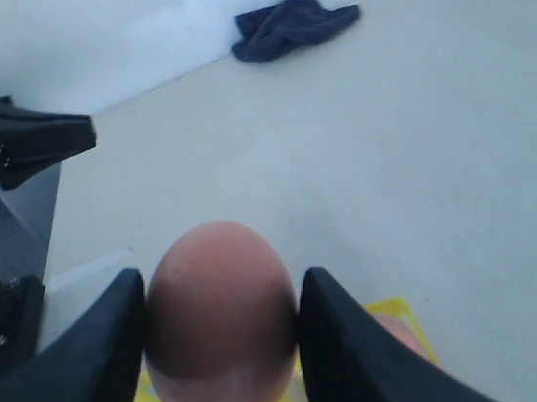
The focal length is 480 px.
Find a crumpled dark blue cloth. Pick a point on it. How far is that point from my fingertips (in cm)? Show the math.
Where the fingertips would meet: pixel (223, 301), depth ≈ 12.0 cm
Crumpled dark blue cloth: pixel (295, 26), depth ≈ 73.6 cm
Ahead = object depth - fingertip depth = 73.6 - 12.0 = 61.6 cm
Right of the fingertips ≈ 10.8 cm
Down from the fingertips ≈ -26.1 cm
Total distance = sqrt(ahead^2 + right^2 + down^2) = sqrt(61.6^2 + 10.8^2 + (-26.1)^2) = 67.8 cm
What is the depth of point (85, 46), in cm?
77.4
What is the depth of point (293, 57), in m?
0.755
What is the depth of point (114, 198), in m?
0.620
